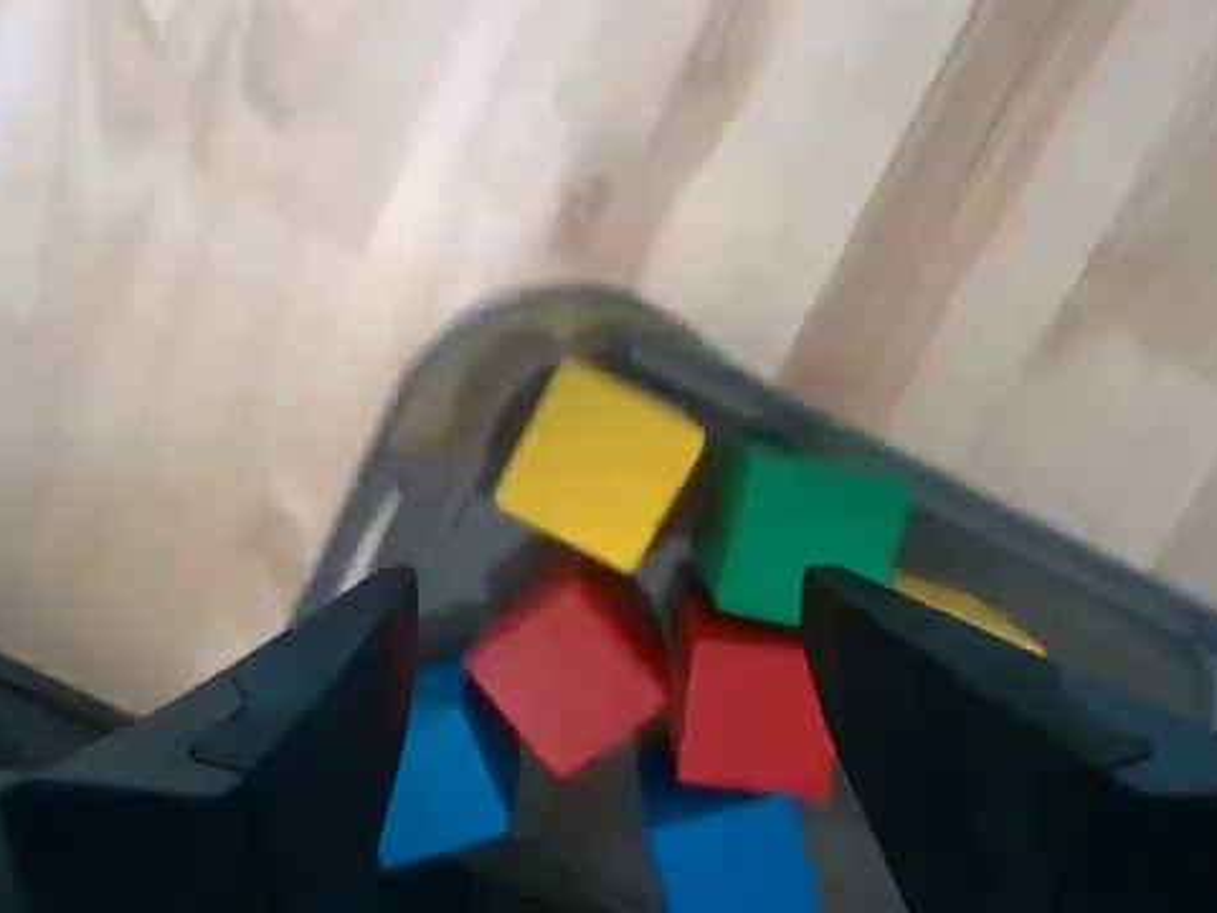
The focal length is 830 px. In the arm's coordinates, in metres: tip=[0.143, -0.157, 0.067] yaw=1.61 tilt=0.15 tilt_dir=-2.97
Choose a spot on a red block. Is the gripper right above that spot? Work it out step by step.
Red block: at (566, 668)
Going straight down, the gripper lands at: (586, 520)
Offset right in the picture ≈ -0.004 m
Offset up in the picture ≈ -0.030 m
Picture right, in the arm's axes = (cos(yaw), sin(yaw)) = (cos(1.61), sin(1.61)) = (-0.039, 0.999)
Picture up, in the arm's axes = (-sin(yaw), cos(yaw)) = (-0.999, -0.039)
Move = offset right × picture right + offset up × picture up = -0.004 × (-0.039, 0.999) + (-0.030) × (-0.999, -0.039) = (0.030, -0.003) m
Goal = tip + move = (0.143, -0.157) + (0.030, -0.003) = (0.173, -0.160) m
Length of the move = √(0.030² + (-0.003)²) = 0.030 m
Lined up (within 0.02 m)? 0.030 ≥ 0.02, so no
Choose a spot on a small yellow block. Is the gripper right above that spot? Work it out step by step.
Small yellow block: at (607, 455)
Going straight down, the gripper lands at: (586, 520)
Offset right in the picture ≈ 0.004 m
Offset up in the picture ≈ 0.013 m
Picture right, in the arm's axes = (cos(yaw), sin(yaw)) = (cos(1.61), sin(1.61)) = (-0.039, 0.999)
Picture up, in the arm's axes = (-sin(yaw), cos(yaw)) = (-0.999, -0.039)
Move = offset right × picture right + offset up × picture up = 0.004 × (-0.039, 0.999) + 0.013 × (-0.999, -0.039) = (-0.013, 0.003) m
Goal = tip + move = (0.143, -0.157) + (-0.013, 0.003) = (0.130, -0.154) m
Length of the move = √((-0.013)² + 0.003²) = 0.013 m
Lined up (within 0.02 m)? 0.013 < 0.02, so yes
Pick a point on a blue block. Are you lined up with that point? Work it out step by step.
Blue block: at (731, 858)
Going straight down, the gripper lands at: (586, 520)
Offset right in the picture ≈ 0.029 m
Offset up in the picture ≈ -0.069 m
Picture right, in the arm's axes = (cos(yaw), sin(yaw)) = (cos(1.61), sin(1.61)) = (-0.039, 0.999)
Picture up, in the arm's axes = (-sin(yaw), cos(yaw)) = (-0.999, -0.039)
Move = offset right × picture right + offset up × picture up = 0.029 × (-0.039, 0.999) + (-0.069) × (-0.999, -0.039) = (0.068, 0.032) m
Goal = tip + move = (0.143, -0.157) + (0.068, 0.032) = (0.211, -0.125) m
Length of the move = √(0.068² + 0.032²) = 0.075 m
Lined up (within 0.02 m)? 0.075 ≥ 0.02, so no
